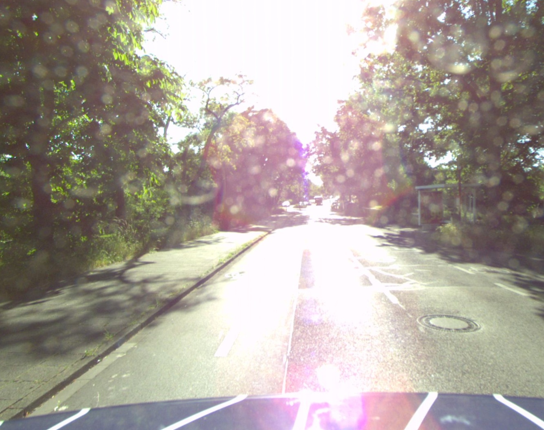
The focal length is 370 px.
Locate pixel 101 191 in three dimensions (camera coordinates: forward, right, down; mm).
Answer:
(11918, -5134, -725)

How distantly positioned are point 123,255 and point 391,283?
7536mm

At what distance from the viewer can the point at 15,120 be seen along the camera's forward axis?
25.5 ft

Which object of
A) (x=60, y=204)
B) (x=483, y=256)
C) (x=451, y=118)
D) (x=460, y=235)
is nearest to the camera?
(x=483, y=256)

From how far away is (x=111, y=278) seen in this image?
8.76 metres

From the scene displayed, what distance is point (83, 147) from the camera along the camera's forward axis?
1161cm

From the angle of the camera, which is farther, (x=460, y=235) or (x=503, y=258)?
(x=460, y=235)

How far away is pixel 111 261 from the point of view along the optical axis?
10285 millimetres

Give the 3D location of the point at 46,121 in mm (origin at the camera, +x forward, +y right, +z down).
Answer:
(9559, -5395, -2285)

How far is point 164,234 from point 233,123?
46.8ft

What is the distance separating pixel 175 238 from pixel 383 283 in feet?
32.6

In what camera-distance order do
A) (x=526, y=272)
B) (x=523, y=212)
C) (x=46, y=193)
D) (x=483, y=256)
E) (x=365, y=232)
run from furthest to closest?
1. (x=523, y=212)
2. (x=365, y=232)
3. (x=483, y=256)
4. (x=46, y=193)
5. (x=526, y=272)

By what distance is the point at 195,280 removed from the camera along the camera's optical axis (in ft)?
27.7

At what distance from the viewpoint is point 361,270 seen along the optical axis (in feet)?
29.4

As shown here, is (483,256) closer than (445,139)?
Yes

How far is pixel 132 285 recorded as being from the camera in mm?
7970

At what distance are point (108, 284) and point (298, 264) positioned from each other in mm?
4705

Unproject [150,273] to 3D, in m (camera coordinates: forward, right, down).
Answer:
(9.20, -2.81, 1.39)

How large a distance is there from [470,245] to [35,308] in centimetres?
1187

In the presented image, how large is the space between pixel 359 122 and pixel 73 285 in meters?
24.2

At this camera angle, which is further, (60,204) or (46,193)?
(60,204)

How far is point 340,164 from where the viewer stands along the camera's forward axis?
1783 inches

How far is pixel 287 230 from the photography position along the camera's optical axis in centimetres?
2332
